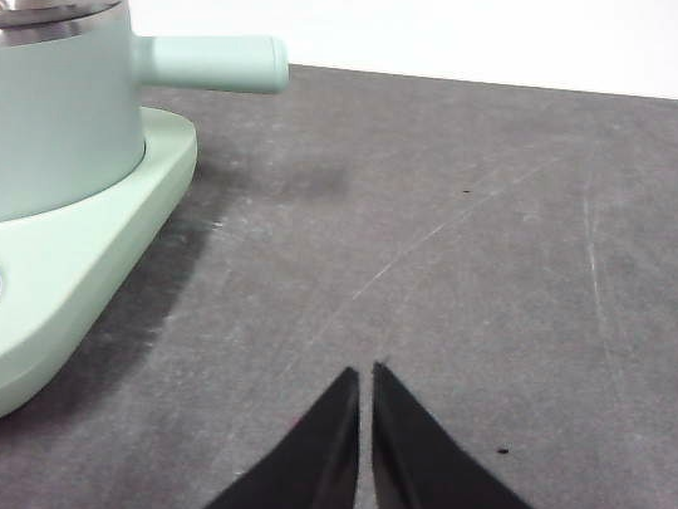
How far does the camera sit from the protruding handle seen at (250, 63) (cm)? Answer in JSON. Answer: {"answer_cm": 31.3}
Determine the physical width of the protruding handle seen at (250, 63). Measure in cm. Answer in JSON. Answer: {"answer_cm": 2.8}
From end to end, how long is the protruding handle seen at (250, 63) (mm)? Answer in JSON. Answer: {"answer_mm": 80}
